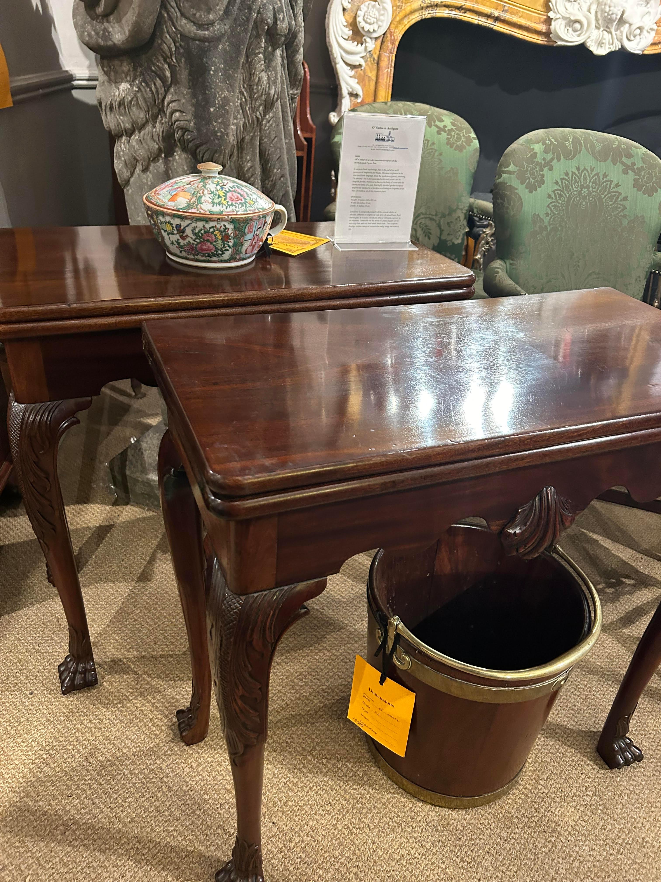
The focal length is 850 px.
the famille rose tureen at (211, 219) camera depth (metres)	1.48
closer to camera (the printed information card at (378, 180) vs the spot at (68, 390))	spot at (68, 390)
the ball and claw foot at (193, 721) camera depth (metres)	1.59
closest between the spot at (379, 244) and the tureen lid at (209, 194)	tureen lid at (209, 194)
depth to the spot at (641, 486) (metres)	1.26
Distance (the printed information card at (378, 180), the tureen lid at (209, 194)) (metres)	0.38
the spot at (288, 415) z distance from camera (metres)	1.13
